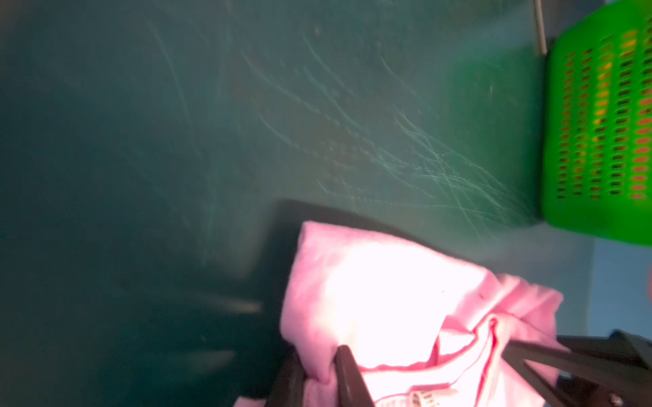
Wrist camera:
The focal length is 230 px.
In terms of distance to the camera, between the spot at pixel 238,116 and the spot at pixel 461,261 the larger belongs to the spot at pixel 461,261.
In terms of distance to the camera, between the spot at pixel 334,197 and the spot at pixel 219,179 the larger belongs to the spot at pixel 334,197.
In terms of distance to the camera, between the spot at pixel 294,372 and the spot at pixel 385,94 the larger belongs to the spot at pixel 385,94.
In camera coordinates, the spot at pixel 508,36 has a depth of 7 in.
